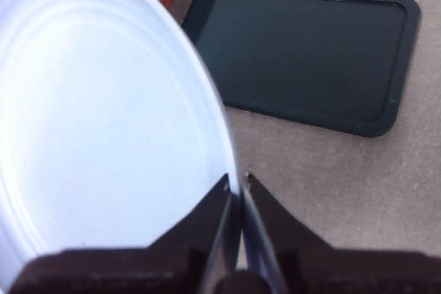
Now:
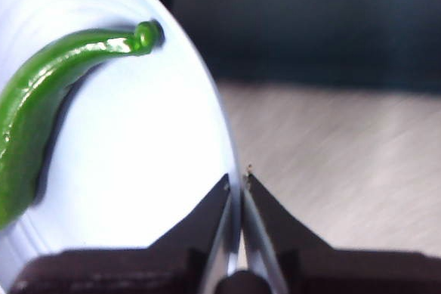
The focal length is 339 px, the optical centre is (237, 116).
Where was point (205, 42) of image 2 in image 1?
[223, 78]
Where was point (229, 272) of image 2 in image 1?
moved
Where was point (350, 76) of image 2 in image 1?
[314, 115]
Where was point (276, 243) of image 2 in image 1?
on the gripper
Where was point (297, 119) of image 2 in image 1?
[276, 136]
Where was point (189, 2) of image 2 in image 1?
[217, 52]
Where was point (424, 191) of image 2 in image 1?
[349, 191]
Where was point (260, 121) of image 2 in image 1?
[251, 135]
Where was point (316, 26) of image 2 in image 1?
[298, 83]
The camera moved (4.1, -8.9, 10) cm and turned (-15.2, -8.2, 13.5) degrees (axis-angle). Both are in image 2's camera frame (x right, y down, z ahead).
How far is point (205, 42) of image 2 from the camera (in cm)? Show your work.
Match in image 1: (223, 78)
Lens distortion: small
With the camera's turn undone = (223, 78) rotated by (15.2, 8.2, -13.5) degrees = (252, -19)
Shift in y = -19 − 42 = -61 px
Pixels from centre = -19 − 116 = -135 px
Depth = (focal length × move down − pixels from centre × move ahead) ÷ shift = (339 × (-8.9) − (-135) × 10) ÷ (-61) = (-3017.1 − (-1350)) ÷ (-61) = -1667.1 ÷ (-61) = 27.3 cm
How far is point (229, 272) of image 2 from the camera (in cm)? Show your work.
Match in image 1: it moved, so can't triangulate
Estimated depth ≈ 11.5 cm
